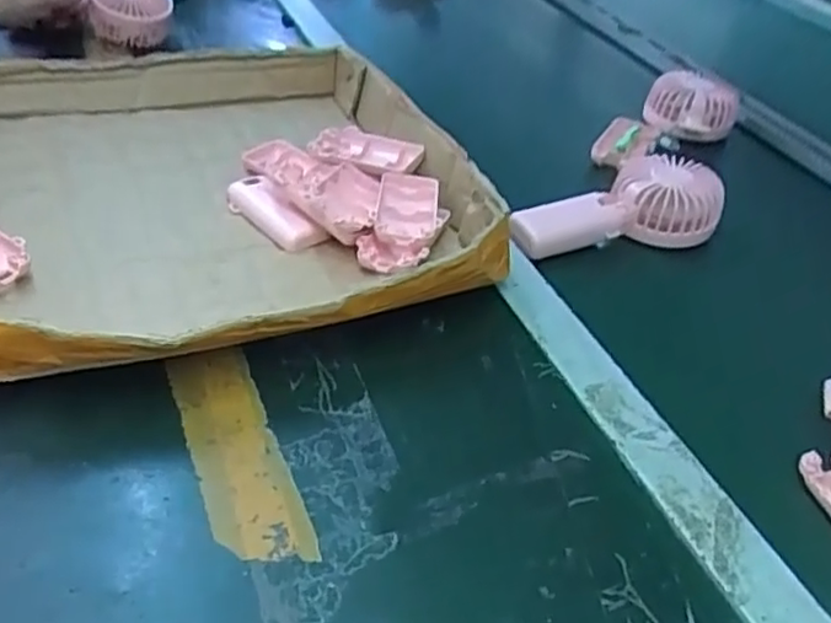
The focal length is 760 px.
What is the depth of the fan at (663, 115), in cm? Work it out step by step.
Edges: (590, 147), (739, 108)
True size ~ 14.9 cm
Apparent size = sqrt((739 - 590)**2 + (147 - 108)**2) = 154 px
Depth = focal length * true size / apparent size = 760 * 14.9 / 154 = 73.5 cm
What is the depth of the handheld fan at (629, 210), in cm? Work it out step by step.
Edges: (511, 214), (725, 198)
True size ~ 17.1 cm
Apparent size = sqrt((725 - 511)**2 + (214 - 198)**2) = 215 px
Depth = focal length * true size / apparent size = 760 * 17.1 / 215 = 60.4 cm
